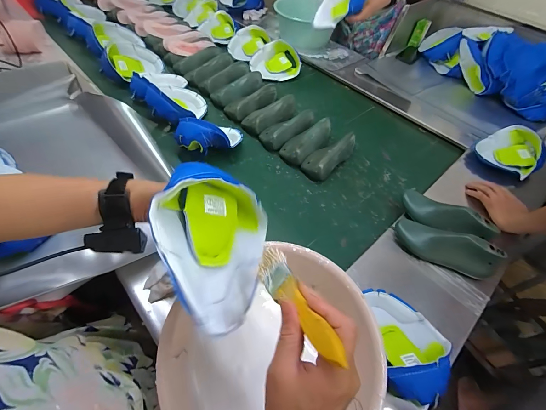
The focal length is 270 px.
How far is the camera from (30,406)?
0.672ft

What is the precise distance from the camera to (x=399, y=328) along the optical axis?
0.517 meters

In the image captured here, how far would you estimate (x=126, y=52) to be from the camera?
104.7cm

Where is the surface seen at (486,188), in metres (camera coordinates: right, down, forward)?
(0.588, -0.045, 0.751)

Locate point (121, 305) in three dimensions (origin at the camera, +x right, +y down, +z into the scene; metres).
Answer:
(-0.300, 0.199, 0.540)

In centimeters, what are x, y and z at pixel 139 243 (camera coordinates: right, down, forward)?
(-18.0, 5.2, 36.6)

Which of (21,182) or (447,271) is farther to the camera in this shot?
(447,271)

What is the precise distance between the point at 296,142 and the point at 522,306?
107.4 centimetres

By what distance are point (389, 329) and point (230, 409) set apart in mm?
311

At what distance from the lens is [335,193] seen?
78.0 centimetres

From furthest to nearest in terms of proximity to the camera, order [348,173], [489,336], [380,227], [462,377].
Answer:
1. [462,377]
2. [489,336]
3. [348,173]
4. [380,227]

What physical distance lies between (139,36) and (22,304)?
1.225 metres

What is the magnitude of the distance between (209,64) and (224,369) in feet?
3.480

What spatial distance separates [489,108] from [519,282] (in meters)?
0.668

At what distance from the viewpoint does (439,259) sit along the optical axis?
62.0 cm

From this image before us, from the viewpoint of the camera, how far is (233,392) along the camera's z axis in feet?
1.395

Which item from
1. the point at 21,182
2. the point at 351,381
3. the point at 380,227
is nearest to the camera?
the point at 351,381

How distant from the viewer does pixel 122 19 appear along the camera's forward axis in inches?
50.59

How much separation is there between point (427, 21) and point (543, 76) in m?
0.599

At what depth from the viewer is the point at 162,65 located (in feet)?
3.576

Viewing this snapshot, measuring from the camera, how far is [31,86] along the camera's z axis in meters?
0.781

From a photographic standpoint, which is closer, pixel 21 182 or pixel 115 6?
pixel 21 182

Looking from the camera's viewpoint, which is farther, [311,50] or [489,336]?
[311,50]
